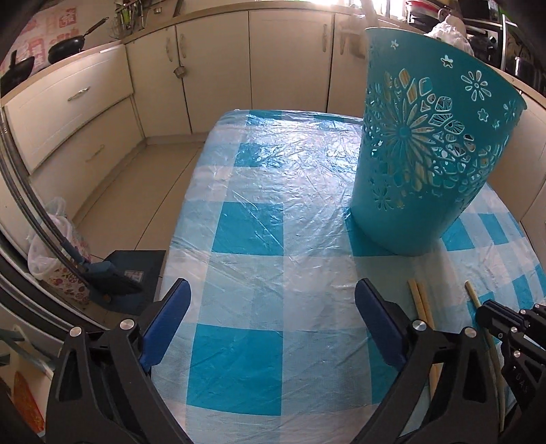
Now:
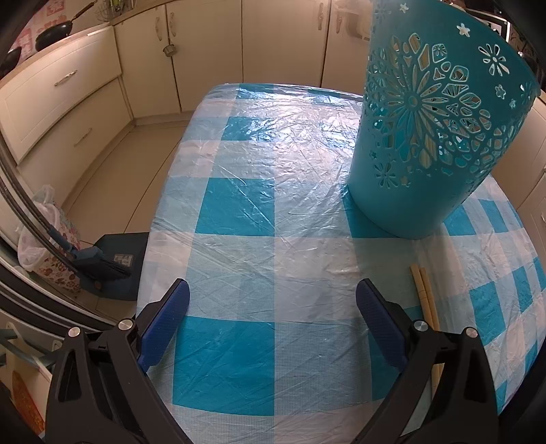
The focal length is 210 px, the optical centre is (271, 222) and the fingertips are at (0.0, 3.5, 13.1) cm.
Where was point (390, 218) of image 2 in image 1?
[389, 237]
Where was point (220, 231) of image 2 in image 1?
[235, 250]
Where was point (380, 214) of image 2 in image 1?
[379, 234]
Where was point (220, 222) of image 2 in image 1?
[234, 243]
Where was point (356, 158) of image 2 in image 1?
[357, 183]
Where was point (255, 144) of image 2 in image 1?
[265, 171]
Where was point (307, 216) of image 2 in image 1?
[313, 237]
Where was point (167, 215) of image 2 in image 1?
[185, 235]
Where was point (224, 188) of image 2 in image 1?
[237, 211]
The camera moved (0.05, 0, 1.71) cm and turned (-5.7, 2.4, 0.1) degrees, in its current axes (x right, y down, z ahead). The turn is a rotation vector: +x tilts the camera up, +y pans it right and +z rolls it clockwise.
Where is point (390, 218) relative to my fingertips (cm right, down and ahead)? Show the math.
In image 1: (389, 237)
Lens distortion: large, but it has little effect on this depth
Without the rotation = (389, 237) rotated by (5.7, -2.4, -0.1) degrees = (377, 216)
Shift in x = 377 - 390 = -13 px
Pixels from centre = 377 - 271 = 106 px
Depth = (focal length × move right - pixels from centre × move ahead) / shift = (210 × 0.05 - 106 × 1.71) / (-13) = (10.5 - 181.26) / (-13) = -170.76 / (-13) = 13.1 cm
Right of the camera ≈ 8.4 cm
Down from the camera ≈ -0.3 cm
From the fingertips = (right, down, depth) - fingertips = (8.4, -0.3, 13.1) - (0.0, 3.5, 13.1) = (8.4, -3.8, 0.0) cm
Between the fingers? no
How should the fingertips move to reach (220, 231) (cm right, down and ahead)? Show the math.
In image 1: (235, 250)
Lens distortion: small
Without the rotation = (235, 250) rotated by (5.7, -2.4, -0.1) degrees = (226, 229)
Shift in x = 226 - 220 = 6 px, too small to triangulate
Depth by eye ≈ 14.1 cm
Right of the camera = (x - centre x) × depth / focal length = (220 - 271) × 14.1 / 210 = -3.4 cm
Down from the camera = (y - centre y) × depth / focal length = (231 - 222) × 14.1 / 210 = 0.6 cm
From the fingertips = (right, down, depth) - fingertips = (-3.4, 0.6, 14.1) - (0.0, 3.5, 13.1) = (-3.4, -2.9, 1.0) cm
Between the fingers? no
